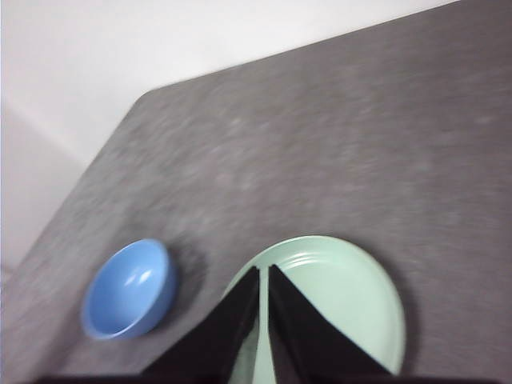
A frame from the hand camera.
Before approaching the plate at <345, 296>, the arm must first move 3.3 in to the right and 6.4 in down.
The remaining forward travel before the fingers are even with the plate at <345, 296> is 8.0 in.
